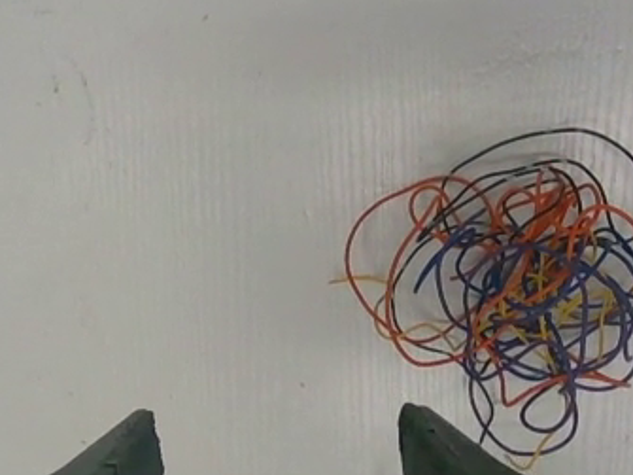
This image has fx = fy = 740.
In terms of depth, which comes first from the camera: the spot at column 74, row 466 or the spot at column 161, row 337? spot at column 74, row 466
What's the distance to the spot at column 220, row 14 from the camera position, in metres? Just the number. 0.349
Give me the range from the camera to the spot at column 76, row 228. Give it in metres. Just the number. 0.381
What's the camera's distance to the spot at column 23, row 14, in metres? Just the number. 0.371
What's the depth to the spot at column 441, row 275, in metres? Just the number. 0.342
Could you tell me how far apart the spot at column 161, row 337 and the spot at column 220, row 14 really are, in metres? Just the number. 0.160
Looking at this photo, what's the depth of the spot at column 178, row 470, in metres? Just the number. 0.388
